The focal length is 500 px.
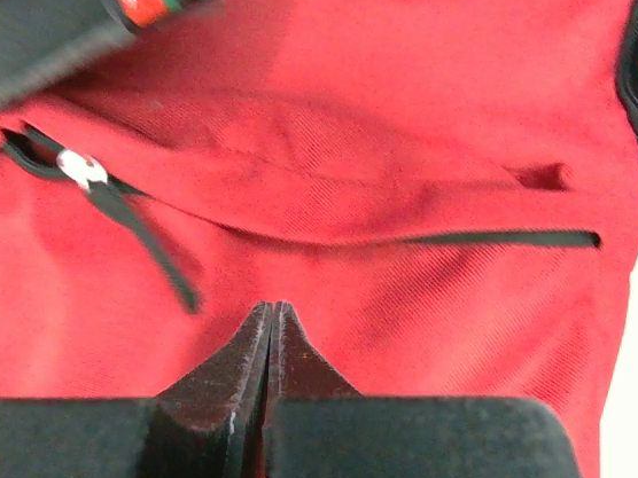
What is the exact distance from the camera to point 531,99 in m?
0.22

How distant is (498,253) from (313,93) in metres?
0.09

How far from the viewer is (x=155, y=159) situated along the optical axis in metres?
0.16

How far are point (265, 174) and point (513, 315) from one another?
95 millimetres

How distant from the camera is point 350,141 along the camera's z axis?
0.18m

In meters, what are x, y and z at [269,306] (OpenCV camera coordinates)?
(-0.014, 0.019, 0.139)

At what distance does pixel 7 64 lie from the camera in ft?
0.43

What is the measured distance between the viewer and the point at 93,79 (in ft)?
0.56

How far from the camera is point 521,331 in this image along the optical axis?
16.7 centimetres

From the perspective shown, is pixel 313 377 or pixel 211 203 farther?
pixel 211 203

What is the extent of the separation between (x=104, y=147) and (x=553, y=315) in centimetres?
15.7

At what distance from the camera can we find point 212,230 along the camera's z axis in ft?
0.55

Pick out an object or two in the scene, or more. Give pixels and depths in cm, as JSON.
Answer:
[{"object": "pocket zipper", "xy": [450, 241], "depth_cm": 17.3}]

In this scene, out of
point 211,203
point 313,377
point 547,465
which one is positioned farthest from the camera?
point 211,203

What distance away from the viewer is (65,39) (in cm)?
12.3

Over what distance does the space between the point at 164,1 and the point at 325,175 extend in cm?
8.6

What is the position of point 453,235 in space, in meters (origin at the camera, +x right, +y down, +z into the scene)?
(0.046, -0.001, 0.173)

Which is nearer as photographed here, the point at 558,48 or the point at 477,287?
the point at 477,287
